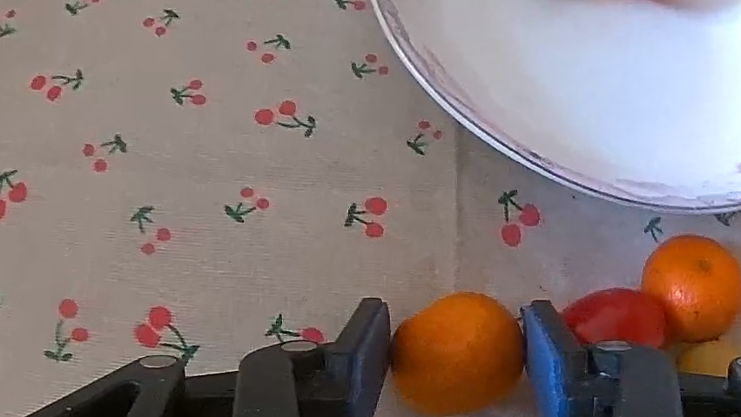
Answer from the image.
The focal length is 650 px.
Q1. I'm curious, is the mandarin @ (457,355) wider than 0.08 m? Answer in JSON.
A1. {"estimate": false}

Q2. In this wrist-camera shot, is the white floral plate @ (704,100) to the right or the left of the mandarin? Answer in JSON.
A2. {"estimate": "right"}

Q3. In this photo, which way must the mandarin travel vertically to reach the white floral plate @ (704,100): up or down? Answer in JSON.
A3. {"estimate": "up"}

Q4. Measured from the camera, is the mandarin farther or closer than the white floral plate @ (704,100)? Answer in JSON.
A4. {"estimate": "closer"}

